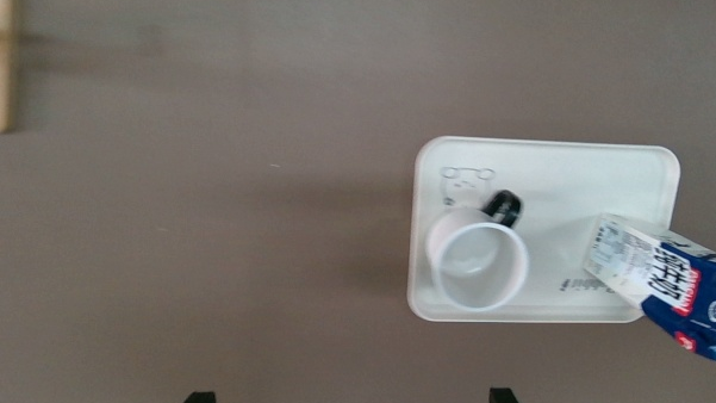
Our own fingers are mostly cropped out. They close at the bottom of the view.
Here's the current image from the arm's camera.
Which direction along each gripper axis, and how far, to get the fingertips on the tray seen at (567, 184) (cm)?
right: 21.9, then up: 7.8, then forward: 37.3
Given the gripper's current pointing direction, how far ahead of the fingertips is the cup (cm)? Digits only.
38.2
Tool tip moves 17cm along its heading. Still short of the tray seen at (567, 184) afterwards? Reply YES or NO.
YES
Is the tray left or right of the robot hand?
right
